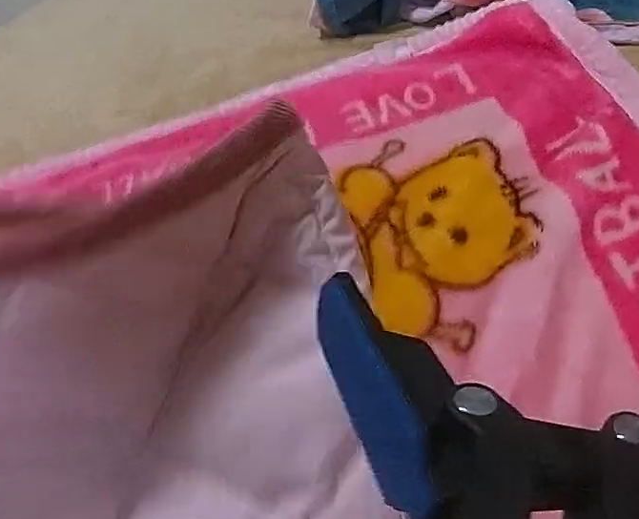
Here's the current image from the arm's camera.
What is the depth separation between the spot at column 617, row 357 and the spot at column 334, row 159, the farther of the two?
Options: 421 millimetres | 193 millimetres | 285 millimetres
193 millimetres
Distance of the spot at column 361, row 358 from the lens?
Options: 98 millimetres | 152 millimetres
98 millimetres
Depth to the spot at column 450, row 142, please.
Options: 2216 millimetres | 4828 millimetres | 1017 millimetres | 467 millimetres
467 millimetres
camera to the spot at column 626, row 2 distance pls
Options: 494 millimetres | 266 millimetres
494 millimetres
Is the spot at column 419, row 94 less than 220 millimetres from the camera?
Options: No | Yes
No
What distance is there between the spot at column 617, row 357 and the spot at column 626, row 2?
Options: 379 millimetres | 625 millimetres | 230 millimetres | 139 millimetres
379 millimetres
